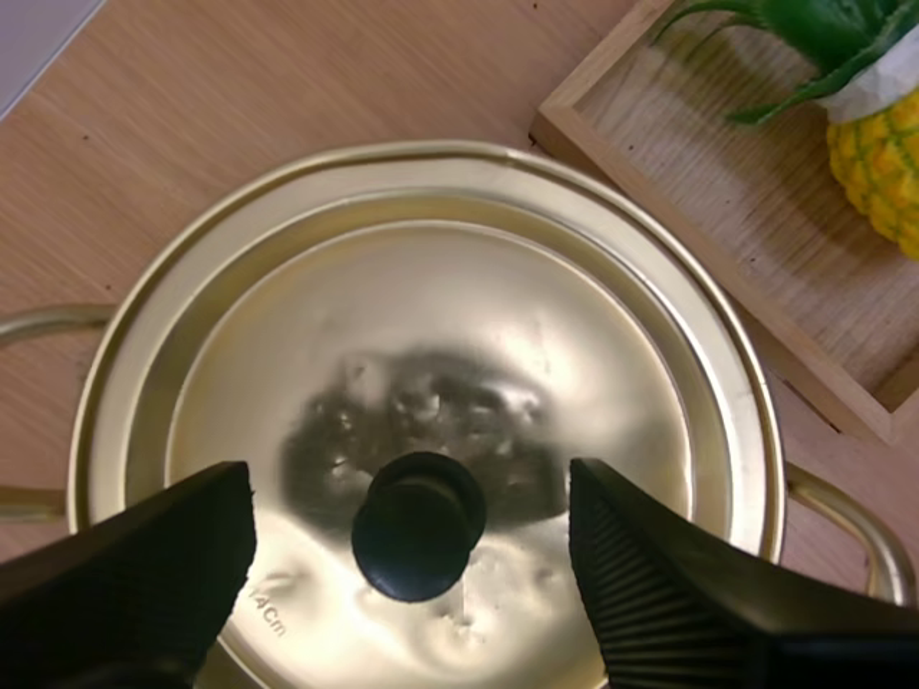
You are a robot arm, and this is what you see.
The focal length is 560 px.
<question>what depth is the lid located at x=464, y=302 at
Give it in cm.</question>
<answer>13.5 cm</answer>
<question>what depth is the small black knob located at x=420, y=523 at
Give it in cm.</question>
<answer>10.8 cm</answer>
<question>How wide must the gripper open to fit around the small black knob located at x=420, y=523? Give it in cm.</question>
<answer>2.3 cm</answer>
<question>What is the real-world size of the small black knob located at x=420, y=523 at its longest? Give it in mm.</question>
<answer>33 mm</answer>
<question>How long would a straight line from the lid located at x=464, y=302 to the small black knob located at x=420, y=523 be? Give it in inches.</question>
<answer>2.1 in</answer>
